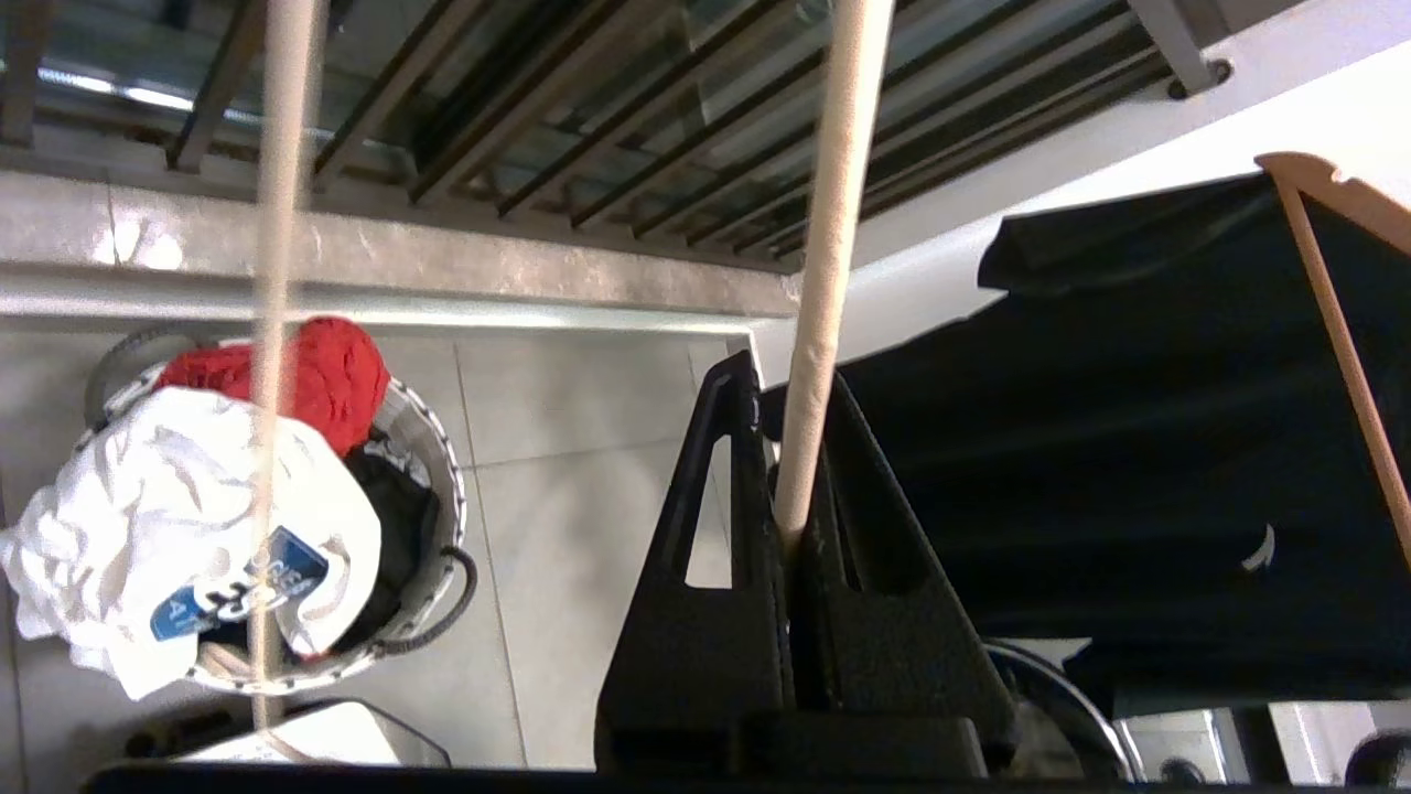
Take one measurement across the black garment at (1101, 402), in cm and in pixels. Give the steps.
Physical span: about 48.5 cm
Edge pixels: (1036, 217), (1201, 688)
Span in the image = sqrt((1201 - 1036)^2 + (688 - 217)^2) = 499 px
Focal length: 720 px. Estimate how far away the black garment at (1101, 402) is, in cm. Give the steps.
Distance from the camera = focal length * physical span / span in the image = 720 * 48.5 / 499 = 70.0 cm
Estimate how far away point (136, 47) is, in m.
0.646
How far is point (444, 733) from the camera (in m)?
1.159
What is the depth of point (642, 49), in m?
0.763
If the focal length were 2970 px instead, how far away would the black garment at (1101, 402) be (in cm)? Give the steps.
Distance from the camera = focal length * physical span / span in the image = 2970 * 48.5 / 499 = 288.7 cm
